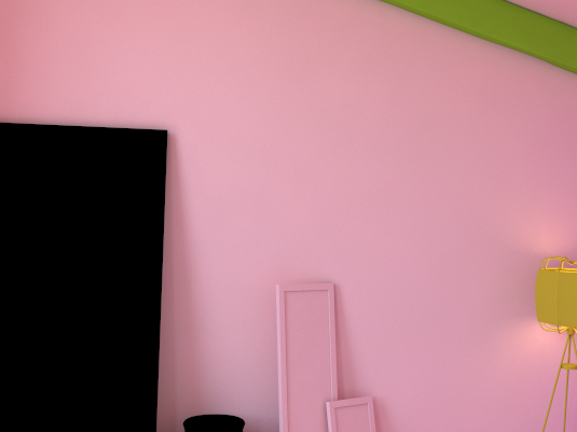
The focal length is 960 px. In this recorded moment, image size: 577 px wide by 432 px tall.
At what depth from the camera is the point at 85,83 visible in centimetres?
590

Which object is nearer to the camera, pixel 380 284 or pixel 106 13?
pixel 106 13

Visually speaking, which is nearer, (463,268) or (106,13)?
(106,13)

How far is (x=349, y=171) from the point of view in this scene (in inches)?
245

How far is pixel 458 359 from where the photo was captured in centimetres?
641

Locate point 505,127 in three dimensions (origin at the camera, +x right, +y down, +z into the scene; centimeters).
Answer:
(148, -60, 642)

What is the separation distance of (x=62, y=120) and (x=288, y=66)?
143 cm

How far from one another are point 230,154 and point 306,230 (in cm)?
69

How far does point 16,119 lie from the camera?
5.84 metres

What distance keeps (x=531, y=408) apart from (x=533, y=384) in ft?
0.55

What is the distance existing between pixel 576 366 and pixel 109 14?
371cm

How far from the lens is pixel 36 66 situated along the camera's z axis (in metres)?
5.85

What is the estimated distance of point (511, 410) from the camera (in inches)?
256

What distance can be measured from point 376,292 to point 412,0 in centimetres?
193

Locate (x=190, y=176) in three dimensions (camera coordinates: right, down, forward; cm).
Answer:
(-61, -25, 603)

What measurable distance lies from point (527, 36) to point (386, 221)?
1.58 m

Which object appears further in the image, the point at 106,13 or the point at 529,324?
the point at 529,324

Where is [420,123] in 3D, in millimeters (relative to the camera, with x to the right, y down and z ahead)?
(875, -617, 6305)

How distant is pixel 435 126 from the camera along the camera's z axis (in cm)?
632

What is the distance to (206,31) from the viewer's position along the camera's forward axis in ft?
19.8

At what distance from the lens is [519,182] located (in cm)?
645
